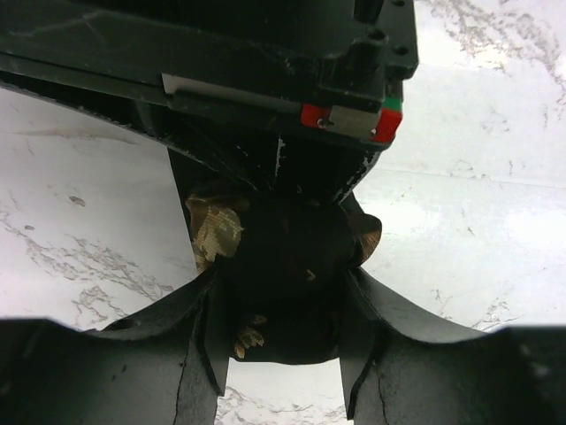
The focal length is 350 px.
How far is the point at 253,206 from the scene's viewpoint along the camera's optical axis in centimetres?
11.3

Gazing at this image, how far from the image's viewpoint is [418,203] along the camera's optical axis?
16.8 cm

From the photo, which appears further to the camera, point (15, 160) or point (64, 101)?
point (15, 160)

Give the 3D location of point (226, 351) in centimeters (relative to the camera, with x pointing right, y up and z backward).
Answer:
(-2.1, -4.7, -11.8)

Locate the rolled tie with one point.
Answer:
[283, 266]

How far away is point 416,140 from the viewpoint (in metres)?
0.159

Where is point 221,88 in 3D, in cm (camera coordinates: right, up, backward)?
(-1.4, 2.7, -7.4)

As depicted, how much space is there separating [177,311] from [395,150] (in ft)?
0.395

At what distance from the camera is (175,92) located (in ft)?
0.246

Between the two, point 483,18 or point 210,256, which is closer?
point 210,256

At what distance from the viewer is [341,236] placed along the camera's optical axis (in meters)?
0.116

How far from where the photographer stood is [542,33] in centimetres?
14.8

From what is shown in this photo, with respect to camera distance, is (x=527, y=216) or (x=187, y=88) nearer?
(x=187, y=88)

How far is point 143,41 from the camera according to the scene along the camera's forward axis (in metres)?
0.061

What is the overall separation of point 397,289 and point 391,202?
49 mm

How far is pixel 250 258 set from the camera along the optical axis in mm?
111

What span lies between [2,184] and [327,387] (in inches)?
7.69

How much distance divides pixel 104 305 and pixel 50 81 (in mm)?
135
